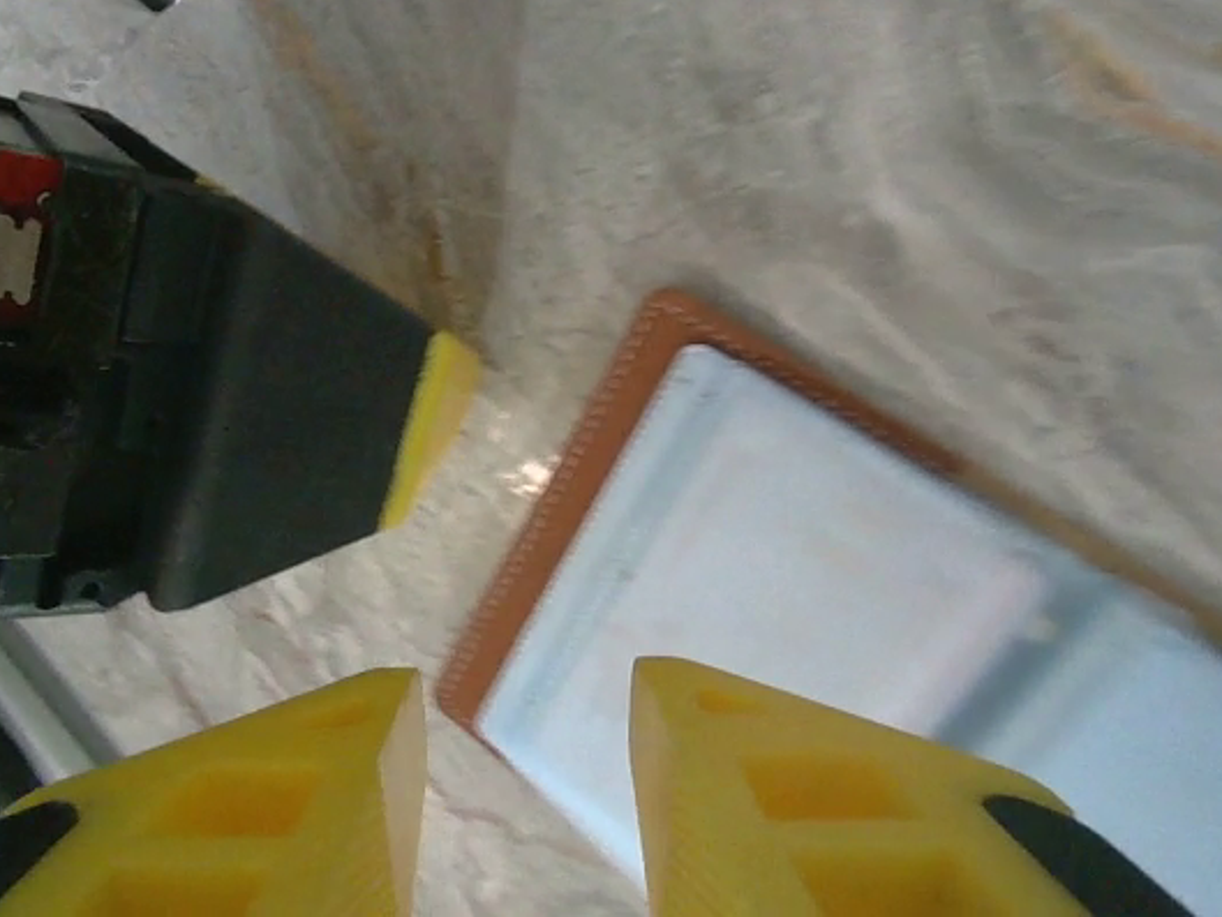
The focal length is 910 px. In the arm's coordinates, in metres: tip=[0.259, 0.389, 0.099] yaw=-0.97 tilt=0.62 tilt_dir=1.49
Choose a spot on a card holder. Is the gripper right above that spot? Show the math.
Card holder: pixel (816, 594)
Where the gripper would land: (741, 531)
Offset right in the picture ≈ 0.013 m
Offset up in the picture ≈ -0.010 m
Picture right, in the arm's axes = (cos(yaw), sin(yaw)) = (cos(-0.97), sin(-0.97)) = (0.565, -0.825)
Picture up, in the arm's axes = (-sin(yaw), cos(yaw)) = (0.825, 0.565)
Move = offset right × picture right + offset up × picture up = 0.013 × (0.565, -0.825) + (-0.010) × (0.825, 0.565) = (-0.001, -0.016) m
Target = tip + move = (0.259, 0.389) + (-0.001, -0.016) = (0.258, 0.373) m
Distance to move = √((-0.001)² + (-0.016)²) = 0.016 m
Lined up (within 0.02 m)? 0.016 < 0.02, so yes
